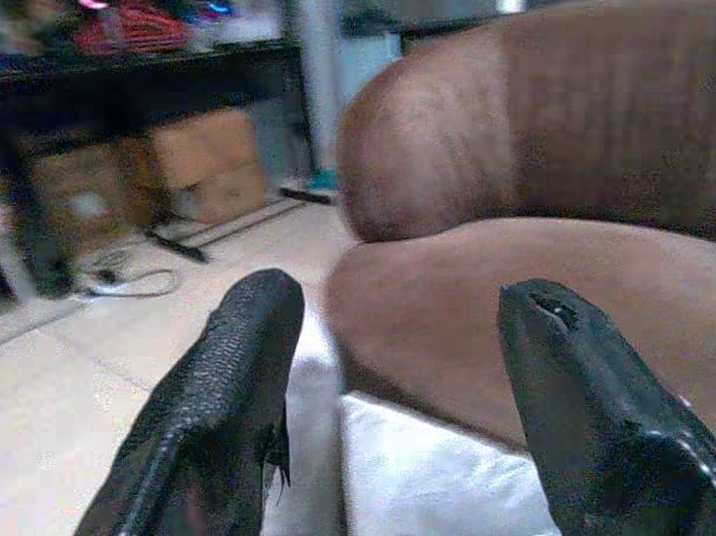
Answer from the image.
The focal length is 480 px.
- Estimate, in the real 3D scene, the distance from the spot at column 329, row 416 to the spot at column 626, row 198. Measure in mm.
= 623
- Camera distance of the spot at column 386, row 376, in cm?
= 58
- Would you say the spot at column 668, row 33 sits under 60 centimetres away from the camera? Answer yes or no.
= no
